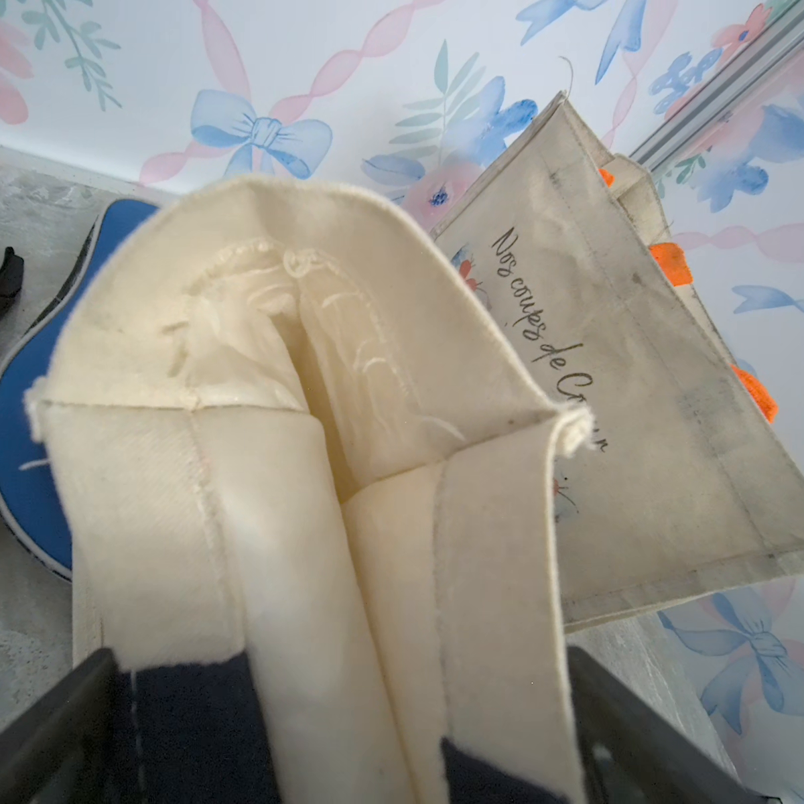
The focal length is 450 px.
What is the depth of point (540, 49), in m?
0.458
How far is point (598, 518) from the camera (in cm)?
27.7
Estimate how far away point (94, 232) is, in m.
0.324
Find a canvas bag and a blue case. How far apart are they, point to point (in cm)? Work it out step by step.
Canvas bag: pixel (693, 514), depth ≈ 24.3 cm
Blue case: pixel (13, 459), depth ≈ 23.8 cm
Offset across the image ≈ 36.5 cm
Depth offset = 24.3 - 23.8 = 0.5 cm
Distance = sqrt(offset across the image^2 + depth offset^2) = sqrt(36.5^2 + 0.5^2) = 36.5 cm
